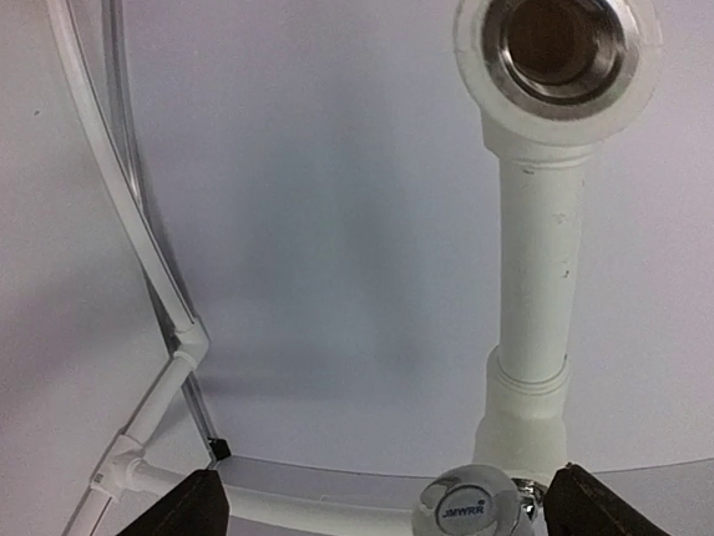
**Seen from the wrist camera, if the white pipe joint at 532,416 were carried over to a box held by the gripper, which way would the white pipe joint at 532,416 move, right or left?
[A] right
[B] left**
B

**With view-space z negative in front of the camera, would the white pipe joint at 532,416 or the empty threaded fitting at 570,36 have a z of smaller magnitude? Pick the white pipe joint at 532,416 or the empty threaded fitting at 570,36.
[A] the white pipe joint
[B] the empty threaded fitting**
B

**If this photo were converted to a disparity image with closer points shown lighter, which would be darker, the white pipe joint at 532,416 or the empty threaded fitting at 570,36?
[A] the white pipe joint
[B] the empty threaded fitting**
A

